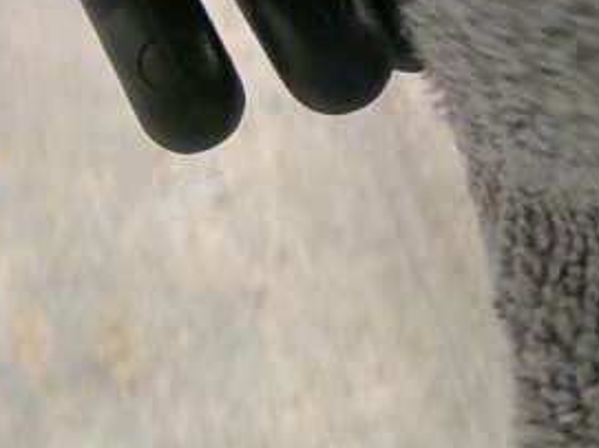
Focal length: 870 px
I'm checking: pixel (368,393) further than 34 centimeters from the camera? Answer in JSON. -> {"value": true}
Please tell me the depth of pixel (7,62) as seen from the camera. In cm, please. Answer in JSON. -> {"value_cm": 74.5}
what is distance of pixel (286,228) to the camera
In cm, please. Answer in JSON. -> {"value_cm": 72.9}
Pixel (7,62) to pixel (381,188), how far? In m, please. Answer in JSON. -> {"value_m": 0.324}
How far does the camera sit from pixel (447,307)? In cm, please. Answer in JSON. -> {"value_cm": 72.2}
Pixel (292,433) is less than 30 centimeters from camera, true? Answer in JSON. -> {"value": false}
